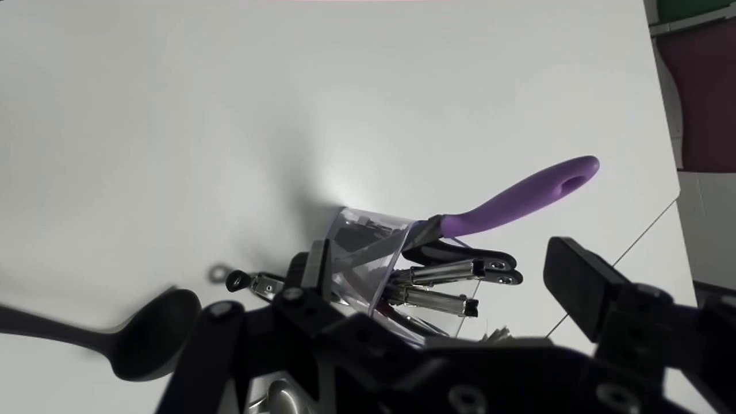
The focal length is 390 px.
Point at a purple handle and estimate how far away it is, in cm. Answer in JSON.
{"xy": [560, 179], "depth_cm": 26.7}
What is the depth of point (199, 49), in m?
0.402
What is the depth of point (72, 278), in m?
0.371
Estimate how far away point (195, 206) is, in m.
0.414
